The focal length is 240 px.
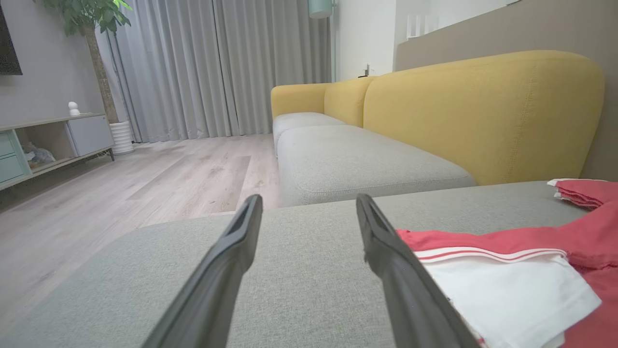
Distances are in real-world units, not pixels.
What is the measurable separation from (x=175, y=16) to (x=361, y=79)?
2.759 metres

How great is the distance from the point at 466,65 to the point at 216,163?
76.93 inches

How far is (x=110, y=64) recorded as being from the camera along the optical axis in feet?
9.606

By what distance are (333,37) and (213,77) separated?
171.6cm

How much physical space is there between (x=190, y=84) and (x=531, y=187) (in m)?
3.681

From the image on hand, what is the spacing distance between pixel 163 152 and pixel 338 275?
2937mm

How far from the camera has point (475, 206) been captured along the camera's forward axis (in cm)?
39.5

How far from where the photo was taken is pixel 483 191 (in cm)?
46.7

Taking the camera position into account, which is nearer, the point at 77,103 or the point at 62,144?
the point at 62,144

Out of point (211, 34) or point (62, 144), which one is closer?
point (62, 144)

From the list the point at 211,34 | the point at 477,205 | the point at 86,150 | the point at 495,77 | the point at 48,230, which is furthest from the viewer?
the point at 211,34

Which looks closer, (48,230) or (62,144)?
(48,230)

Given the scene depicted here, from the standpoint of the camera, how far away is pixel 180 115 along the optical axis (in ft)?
10.806

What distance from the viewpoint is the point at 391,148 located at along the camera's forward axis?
35.40 inches

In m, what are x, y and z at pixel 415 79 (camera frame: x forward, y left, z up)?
(1.030, -0.475, 0.461)

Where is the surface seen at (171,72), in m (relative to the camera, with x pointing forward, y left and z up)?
(3.101, 1.831, 1.493)

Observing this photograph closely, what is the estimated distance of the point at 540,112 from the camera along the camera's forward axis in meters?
0.575

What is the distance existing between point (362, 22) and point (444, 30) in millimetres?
1216

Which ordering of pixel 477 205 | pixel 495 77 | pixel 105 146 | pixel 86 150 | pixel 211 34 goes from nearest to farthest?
1. pixel 477 205
2. pixel 495 77
3. pixel 86 150
4. pixel 105 146
5. pixel 211 34

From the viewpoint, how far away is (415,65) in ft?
4.877

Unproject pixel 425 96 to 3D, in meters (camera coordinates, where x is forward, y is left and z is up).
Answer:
(0.952, -0.478, 0.358)

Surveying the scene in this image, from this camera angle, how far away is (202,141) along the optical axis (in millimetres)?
3166

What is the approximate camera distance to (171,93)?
318.5cm
